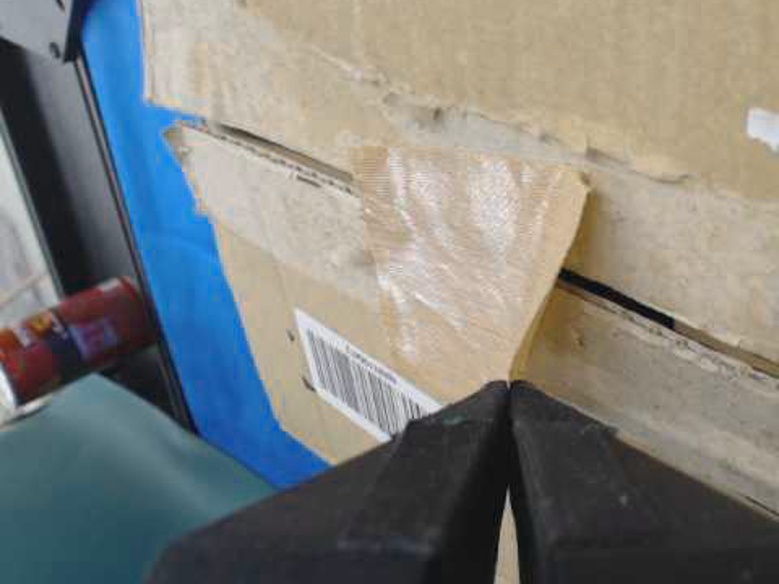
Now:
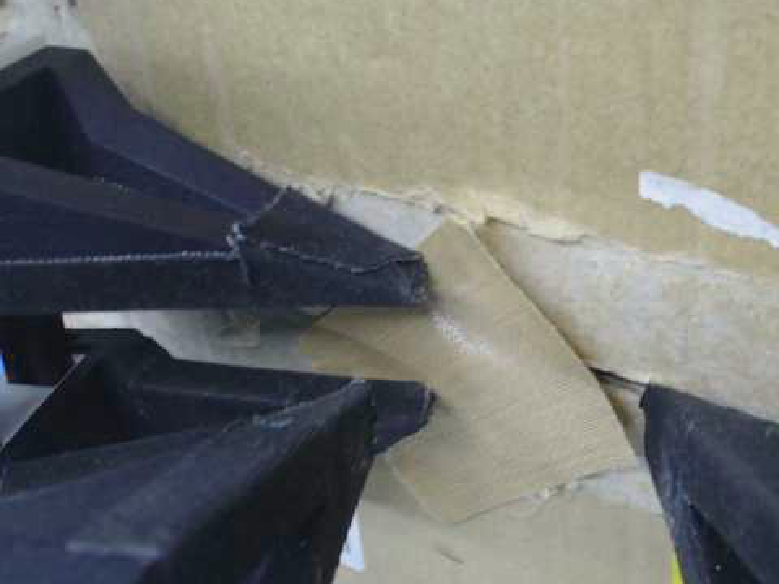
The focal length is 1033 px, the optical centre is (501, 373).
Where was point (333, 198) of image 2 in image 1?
[447, 118]
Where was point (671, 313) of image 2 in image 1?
[768, 271]
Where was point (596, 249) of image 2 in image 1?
[698, 191]
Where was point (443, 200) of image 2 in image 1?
[549, 128]
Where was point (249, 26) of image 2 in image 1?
out of view
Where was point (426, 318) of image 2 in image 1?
moved
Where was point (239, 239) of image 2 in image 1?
moved
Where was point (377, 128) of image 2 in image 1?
[493, 46]
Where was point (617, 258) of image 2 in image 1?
[718, 204]
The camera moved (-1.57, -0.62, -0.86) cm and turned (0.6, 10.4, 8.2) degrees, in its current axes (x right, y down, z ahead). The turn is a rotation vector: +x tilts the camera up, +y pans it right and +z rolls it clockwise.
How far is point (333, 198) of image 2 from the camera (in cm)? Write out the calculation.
Same point in image 1: (447, 118)
Lens distortion: small
Corrected for the turn = (447, 118) rotated by (-0.6, -10.4, -8.2) degrees = (219, 146)
Disparity in x = 219 - 333 = -114 px
Pixels from centre = 219 - 501 = -282 px
Depth = (focal length · move right - pixels from centre · move ahead) / disparity = (1033 · (-1.57) - (-282) · (-0.86)) / (-114) = (-1621.81 - 242.52) / (-114) = -1864.33 / (-114) = 16.4 cm
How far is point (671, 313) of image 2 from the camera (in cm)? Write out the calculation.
Same point in image 1: (768, 271)
Lens distortion: small
Corrected for the turn = (768, 271) rotated by (-0.6, -10.4, -8.2) degrees = (560, 262)
Disparity in x = 560 - 671 = -111 px
Pixels from centre = 560 - 501 = 59 px
Depth = (focal length · move right - pixels from centre · move ahead) / disparity = (1033 · (-1.57) - 59 · (-0.86)) / (-111) = (-1621.81 - (-50.74)) / (-111) = -1571.07 / (-111) = 14.2 cm
